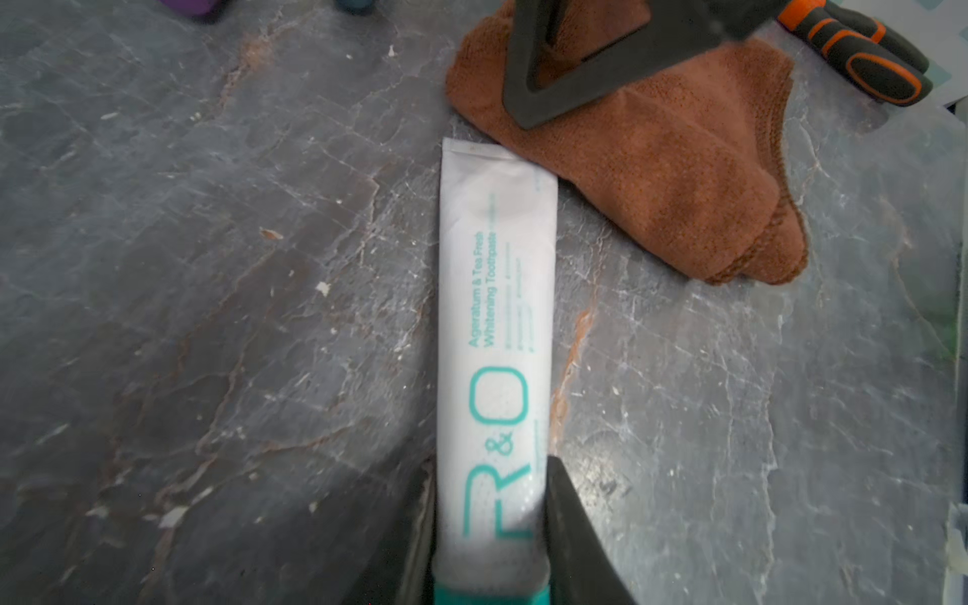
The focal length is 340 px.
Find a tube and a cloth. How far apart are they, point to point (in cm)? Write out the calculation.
Tube: at (497, 293), depth ≈ 10.2 cm
Cloth: at (655, 173), depth ≈ 13.2 cm
Gap across the image ≈ 7.6 cm
Depth gap = 13.2 - 10.2 = 3.0 cm
Distance = √(gap across the image² + depth gap²) = √(7.6² + 3.0²) = 8.2 cm
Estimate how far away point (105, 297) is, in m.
0.094
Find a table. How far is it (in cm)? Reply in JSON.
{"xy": [209, 262], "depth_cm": 10.4}
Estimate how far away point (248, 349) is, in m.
0.098
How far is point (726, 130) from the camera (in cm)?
15.0
